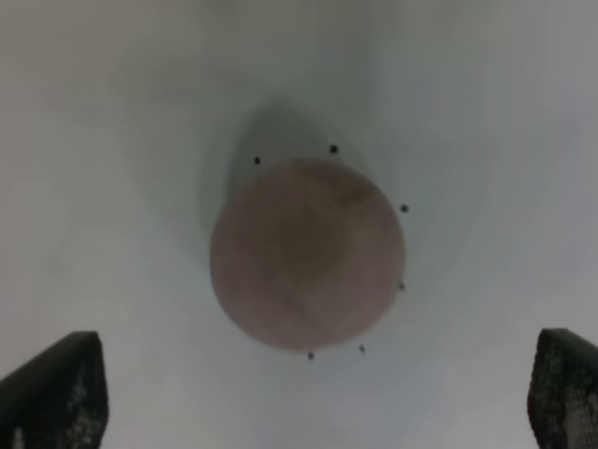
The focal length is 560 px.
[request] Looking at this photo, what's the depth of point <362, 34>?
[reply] 217 mm
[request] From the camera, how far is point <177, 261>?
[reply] 224 mm
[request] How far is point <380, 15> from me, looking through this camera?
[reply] 216 mm
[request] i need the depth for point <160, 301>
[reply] 225 mm
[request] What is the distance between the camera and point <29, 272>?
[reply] 225 mm
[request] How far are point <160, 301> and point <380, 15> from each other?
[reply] 140 mm
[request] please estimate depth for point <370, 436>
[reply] 228 mm
